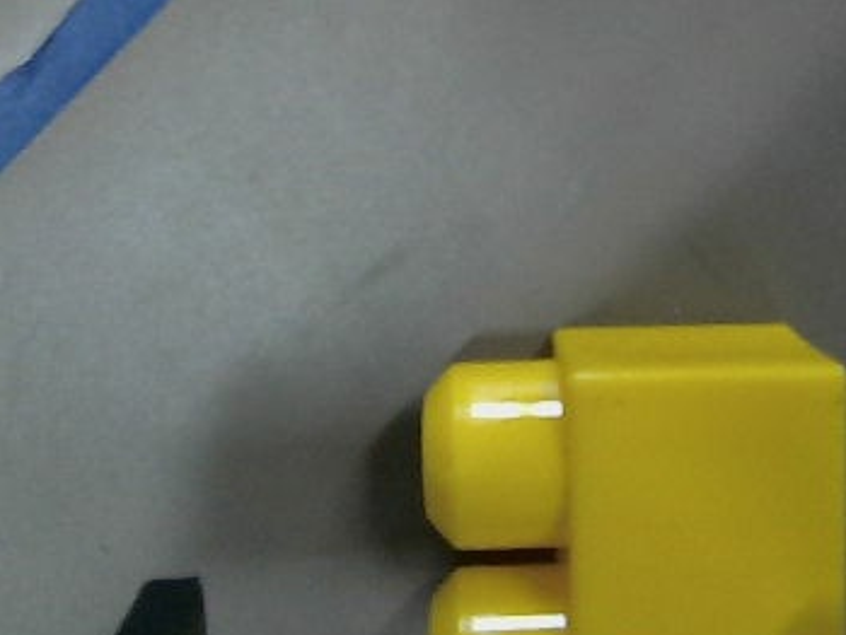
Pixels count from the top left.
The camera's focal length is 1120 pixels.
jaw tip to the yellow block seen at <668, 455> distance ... 3 cm
